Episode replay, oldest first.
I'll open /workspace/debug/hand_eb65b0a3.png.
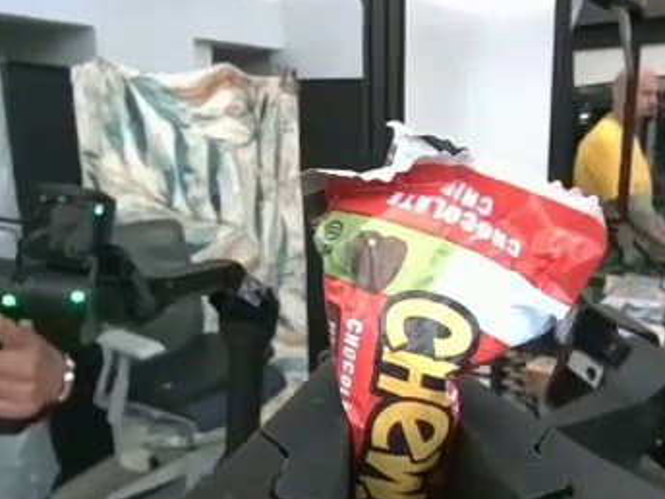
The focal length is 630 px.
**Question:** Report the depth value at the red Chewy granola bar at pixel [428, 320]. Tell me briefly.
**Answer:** The depth is 3.1 inches.

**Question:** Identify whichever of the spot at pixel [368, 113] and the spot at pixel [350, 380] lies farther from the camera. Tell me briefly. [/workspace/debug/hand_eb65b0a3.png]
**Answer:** Farther: the spot at pixel [368, 113]

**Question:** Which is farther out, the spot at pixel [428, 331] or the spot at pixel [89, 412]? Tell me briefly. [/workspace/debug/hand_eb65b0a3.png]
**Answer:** The spot at pixel [89, 412].

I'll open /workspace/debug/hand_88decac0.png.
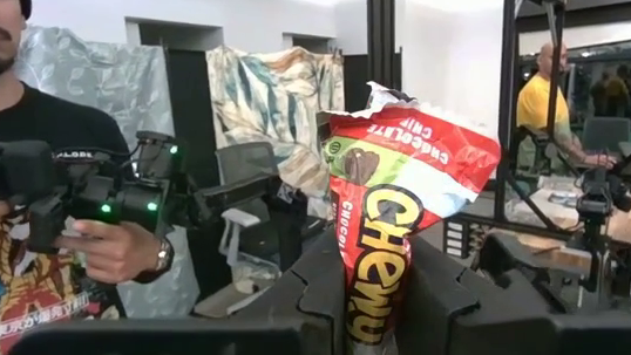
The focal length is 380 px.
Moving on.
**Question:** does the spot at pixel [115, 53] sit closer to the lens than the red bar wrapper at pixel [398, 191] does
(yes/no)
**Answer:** no

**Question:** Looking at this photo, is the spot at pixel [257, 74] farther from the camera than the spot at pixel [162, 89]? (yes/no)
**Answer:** yes

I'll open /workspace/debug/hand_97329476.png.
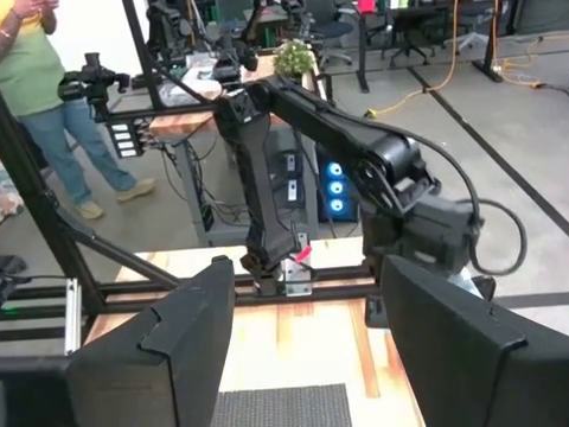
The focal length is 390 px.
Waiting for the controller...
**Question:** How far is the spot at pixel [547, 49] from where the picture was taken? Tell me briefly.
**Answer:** Its depth is about 188.1 inches.

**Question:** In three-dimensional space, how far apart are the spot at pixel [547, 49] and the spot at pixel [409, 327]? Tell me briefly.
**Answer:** Somewhere around 238.9 inches.

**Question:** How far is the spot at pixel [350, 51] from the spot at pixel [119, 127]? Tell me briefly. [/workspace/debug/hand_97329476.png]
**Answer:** Close to 164.6 inches.

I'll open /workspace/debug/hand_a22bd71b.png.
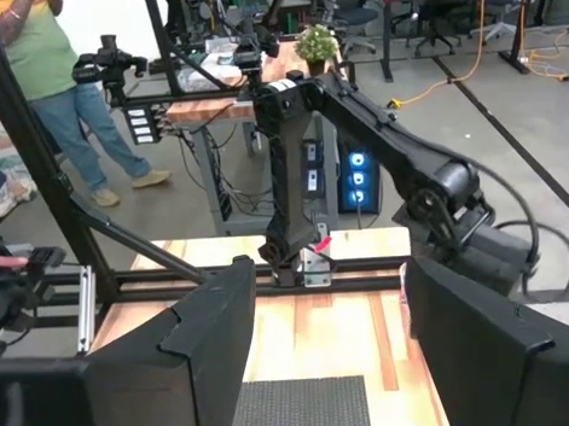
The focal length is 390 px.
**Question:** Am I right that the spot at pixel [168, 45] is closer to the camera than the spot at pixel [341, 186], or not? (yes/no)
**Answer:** yes

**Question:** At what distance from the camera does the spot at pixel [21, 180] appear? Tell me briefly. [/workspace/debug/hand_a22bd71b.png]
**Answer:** About 119.9 inches.

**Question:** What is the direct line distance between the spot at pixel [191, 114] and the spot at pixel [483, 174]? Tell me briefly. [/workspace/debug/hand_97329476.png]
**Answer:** Close to 80.9 inches.

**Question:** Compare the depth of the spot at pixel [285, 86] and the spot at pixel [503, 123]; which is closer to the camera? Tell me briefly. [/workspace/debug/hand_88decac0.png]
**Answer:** The closer one is the spot at pixel [503, 123].

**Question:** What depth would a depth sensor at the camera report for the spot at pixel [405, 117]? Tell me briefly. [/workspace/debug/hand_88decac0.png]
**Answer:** Roughly 3.4 inches from the viewpoint.

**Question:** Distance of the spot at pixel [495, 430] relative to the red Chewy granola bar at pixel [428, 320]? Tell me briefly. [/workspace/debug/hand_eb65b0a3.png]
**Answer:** Somewhere around 0.6 inches.

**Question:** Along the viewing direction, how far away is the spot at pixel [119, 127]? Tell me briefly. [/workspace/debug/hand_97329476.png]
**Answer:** It's 69.2 inches away.

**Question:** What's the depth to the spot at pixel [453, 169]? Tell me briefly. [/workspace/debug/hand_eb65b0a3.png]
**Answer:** Around 3.3 inches.

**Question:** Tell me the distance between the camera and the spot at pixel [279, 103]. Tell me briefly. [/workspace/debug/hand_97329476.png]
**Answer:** The spot at pixel [279, 103] sits about 19.7 inches away.

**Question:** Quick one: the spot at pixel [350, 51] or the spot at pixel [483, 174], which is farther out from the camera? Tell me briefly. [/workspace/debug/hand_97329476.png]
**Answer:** I think the spot at pixel [350, 51].

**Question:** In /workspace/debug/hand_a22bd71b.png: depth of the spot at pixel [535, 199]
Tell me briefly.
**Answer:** 90.5 inches or so.

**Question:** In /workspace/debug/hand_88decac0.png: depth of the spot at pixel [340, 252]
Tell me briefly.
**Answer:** It's 3.3 inches away.

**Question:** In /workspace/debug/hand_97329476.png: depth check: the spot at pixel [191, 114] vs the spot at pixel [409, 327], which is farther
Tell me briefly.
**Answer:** The farther one is the spot at pixel [191, 114].

